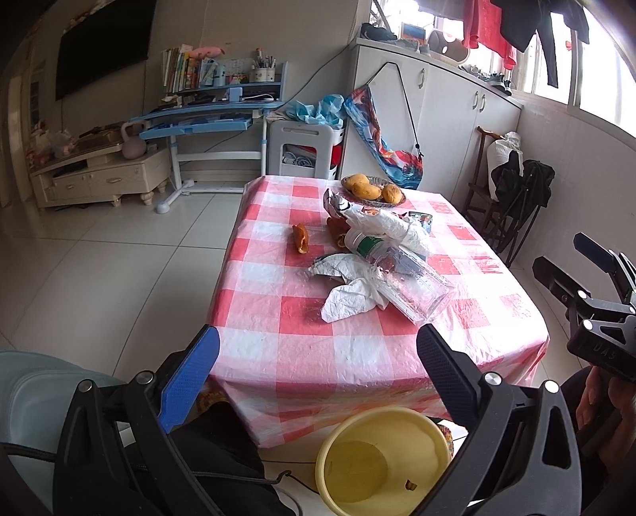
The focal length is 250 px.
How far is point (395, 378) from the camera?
0.211 m

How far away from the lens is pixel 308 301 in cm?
28.1

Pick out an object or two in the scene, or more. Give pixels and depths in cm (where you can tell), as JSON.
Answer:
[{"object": "snack wrapper", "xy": [334, 205], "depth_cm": 36.9}, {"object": "orange peel", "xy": [300, 238], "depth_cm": 35.2}, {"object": "red-and-white checked table", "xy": [302, 357], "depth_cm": 22.1}, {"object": "clear plastic bottle", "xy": [402, 278]}, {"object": "yellow bucket", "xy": [382, 461], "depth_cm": 39.3}, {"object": "blue desk", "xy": [207, 115], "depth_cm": 95.0}]

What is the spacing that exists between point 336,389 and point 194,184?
5.373 ft

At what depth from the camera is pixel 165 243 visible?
3.296ft

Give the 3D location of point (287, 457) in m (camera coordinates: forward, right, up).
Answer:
(0.431, -0.067, -0.468)

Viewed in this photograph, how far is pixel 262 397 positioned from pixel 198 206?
1.319 meters

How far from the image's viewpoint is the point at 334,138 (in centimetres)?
115.2

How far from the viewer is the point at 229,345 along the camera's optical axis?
0.219 meters

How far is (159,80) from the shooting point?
3.460ft

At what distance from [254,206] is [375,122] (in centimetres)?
100.2

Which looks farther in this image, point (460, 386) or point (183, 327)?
point (183, 327)

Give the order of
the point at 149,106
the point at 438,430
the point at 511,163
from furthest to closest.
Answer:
the point at 149,106
the point at 511,163
the point at 438,430

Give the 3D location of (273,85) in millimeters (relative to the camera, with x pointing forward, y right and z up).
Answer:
(1126, -242, 982)

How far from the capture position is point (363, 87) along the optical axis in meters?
1.033

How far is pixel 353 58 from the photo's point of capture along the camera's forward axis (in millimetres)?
993

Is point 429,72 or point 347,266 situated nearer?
point 347,266

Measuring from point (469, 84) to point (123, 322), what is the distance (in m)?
2.051
